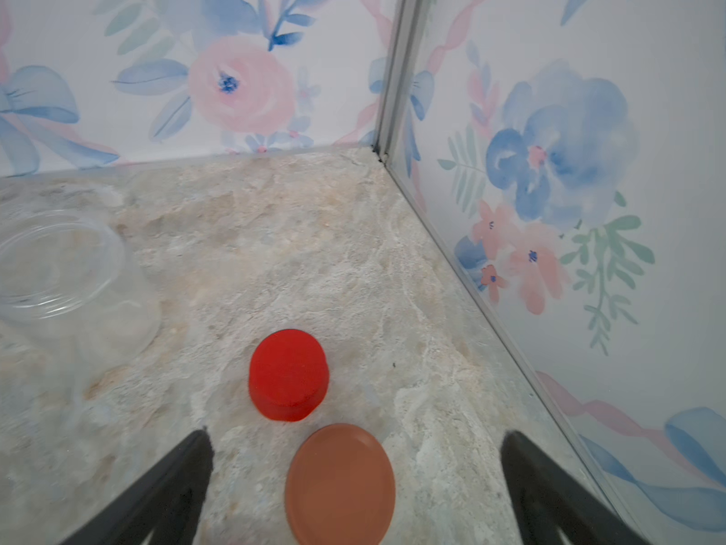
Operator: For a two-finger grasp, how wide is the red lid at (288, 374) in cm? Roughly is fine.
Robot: 7 centimetres
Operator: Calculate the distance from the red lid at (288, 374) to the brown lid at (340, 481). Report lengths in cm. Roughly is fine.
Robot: 9 centimetres
